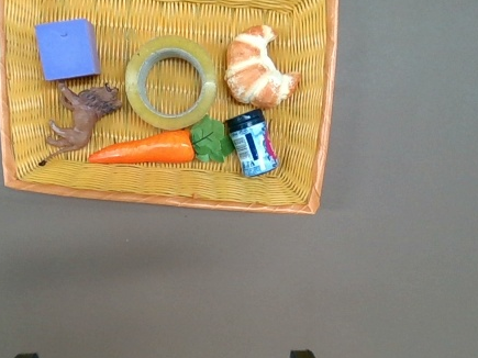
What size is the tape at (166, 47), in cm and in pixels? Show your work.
Actual span ≈ 10.9 cm
Edges: (171, 36), (171, 129)
Span in pixels = 129 - 36 = 93 px
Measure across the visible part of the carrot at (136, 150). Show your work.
Actual span ≈ 14.1 cm
Edges: (89, 156), (192, 145)
Span in pixels = sqrt((192 - 89)^2 + (156 - 145)^2) = 104 px
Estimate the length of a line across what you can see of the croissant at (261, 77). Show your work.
Actual span ≈ 9.4 cm
Edges: (237, 36), (277, 103)
Span in pixels = sqrt((277 - 237)^2 + (103 - 36)^2) = 78 px
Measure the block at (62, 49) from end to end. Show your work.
Actual span ≈ 6.6 cm
Edges: (40, 53), (96, 45)
Span in pixels = sqrt((96 - 40)^2 + (53 - 45)^2) = 57 px
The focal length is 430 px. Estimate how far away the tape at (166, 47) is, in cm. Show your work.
Depth = focal length * actual span / span in pixels = 430 * 10.9 / 93 = 50.4 cm
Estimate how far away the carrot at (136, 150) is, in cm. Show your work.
Depth = focal length * actual span / span in pixels = 430 * 14.1 / 104 = 58.3 cm
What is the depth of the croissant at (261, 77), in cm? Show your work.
Depth = focal length * actual span / span in pixels = 430 * 9.4 / 78 = 51.8 cm
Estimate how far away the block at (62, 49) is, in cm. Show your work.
Depth = focal length * actual span / span in pixels = 430 * 6.6 / 57 = 49.8 cm
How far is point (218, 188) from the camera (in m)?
0.547
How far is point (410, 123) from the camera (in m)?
0.561
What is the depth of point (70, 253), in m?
0.604
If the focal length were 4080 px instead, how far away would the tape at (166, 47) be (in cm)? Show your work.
Depth = focal length * actual span / span in pixels = 4080 * 10.9 / 93 = 478.2 cm
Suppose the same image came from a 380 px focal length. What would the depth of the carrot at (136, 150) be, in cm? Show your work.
Depth = focal length * actual span / span in pixels = 380 * 14.1 / 104 = 51.5 cm
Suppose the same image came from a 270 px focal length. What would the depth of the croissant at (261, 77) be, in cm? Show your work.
Depth = focal length * actual span / span in pixels = 270 * 9.4 / 78 = 32.5 cm
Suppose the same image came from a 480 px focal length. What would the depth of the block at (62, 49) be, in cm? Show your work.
Depth = focal length * actual span / span in pixels = 480 * 6.6 / 57 = 55.6 cm
